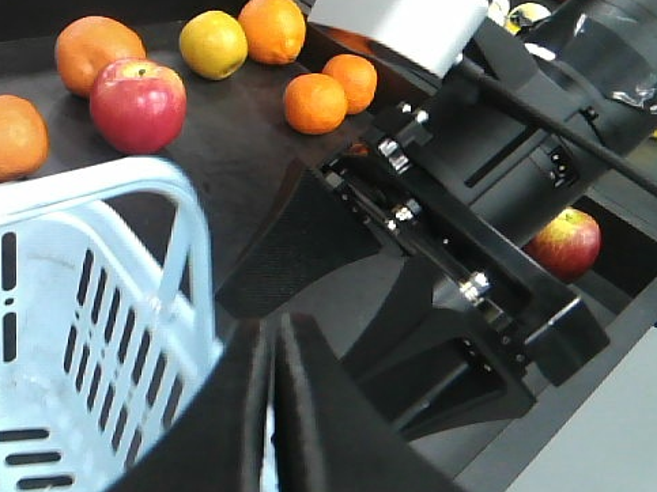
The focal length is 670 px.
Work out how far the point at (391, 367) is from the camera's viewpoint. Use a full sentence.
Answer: In camera coordinates, the point at (391, 367) has a depth of 24.4cm.
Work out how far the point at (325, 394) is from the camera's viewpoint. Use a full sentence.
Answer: The point at (325, 394) is at a depth of 9.0cm.
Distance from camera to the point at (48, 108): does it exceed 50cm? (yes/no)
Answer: Yes
